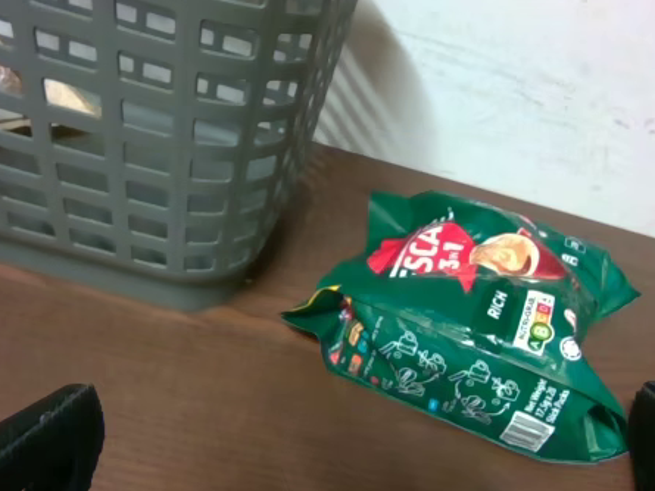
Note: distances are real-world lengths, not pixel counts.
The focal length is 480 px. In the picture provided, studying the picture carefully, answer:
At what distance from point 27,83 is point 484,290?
258mm

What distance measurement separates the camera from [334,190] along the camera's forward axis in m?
0.528

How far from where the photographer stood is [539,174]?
0.598 m

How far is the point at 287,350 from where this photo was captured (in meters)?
0.326

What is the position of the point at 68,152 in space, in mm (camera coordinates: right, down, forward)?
(-126, -46, 246)

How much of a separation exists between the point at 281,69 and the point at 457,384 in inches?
7.73

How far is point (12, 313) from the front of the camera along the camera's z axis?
12.05 inches

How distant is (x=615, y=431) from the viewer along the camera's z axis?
0.265 metres

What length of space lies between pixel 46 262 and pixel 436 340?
254 millimetres

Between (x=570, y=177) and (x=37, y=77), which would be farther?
(x=570, y=177)

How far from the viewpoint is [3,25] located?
220 millimetres

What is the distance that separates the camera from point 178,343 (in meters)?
0.313

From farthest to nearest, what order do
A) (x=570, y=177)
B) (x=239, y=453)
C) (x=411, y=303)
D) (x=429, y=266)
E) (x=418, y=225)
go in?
(x=570, y=177) → (x=418, y=225) → (x=429, y=266) → (x=411, y=303) → (x=239, y=453)

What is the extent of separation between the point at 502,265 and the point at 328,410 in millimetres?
149

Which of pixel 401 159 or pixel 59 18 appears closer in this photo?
pixel 59 18

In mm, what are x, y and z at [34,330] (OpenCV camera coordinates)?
(-174, 51, 300)

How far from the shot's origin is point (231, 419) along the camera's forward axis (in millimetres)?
275

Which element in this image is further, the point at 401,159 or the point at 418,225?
the point at 401,159

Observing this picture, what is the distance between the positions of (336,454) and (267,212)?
152mm

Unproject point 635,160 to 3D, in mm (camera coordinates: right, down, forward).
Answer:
(388, -107, 567)

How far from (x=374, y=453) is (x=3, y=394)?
200mm

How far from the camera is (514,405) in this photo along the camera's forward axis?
0.263 meters

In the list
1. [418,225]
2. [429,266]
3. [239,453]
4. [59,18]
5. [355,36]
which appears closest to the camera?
[59,18]
